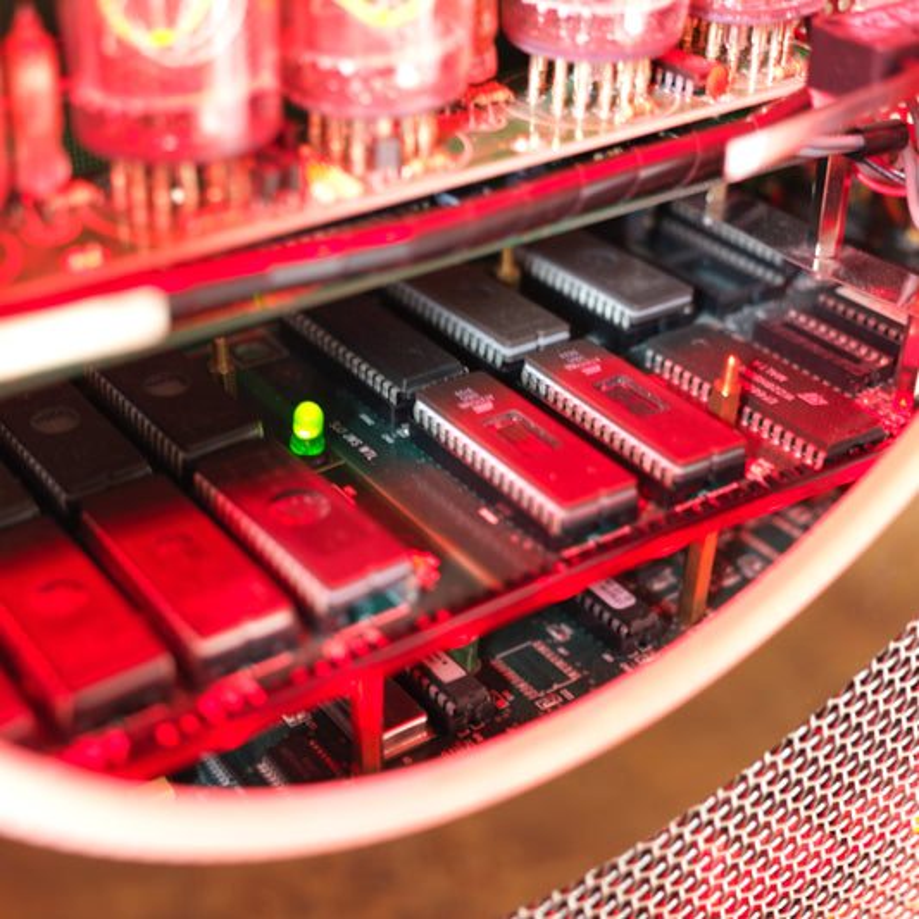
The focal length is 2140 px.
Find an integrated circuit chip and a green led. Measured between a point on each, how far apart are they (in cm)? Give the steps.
Integrated circuit chip: at (766, 393), depth: about 30.8 cm
Green led: at (307, 430), depth: about 28.8 cm
Gap across the image: about 6.5 cm
Depth gap = 30.8 - 28.8 = 2.0 cm
Total distance = sqrt(gap across the image^2 + depth gap^2) = sqrt(6.5^2 + 2.0^2) = 6.8 cm
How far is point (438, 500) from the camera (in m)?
0.282
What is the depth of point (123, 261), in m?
0.244
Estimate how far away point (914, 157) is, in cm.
29.8
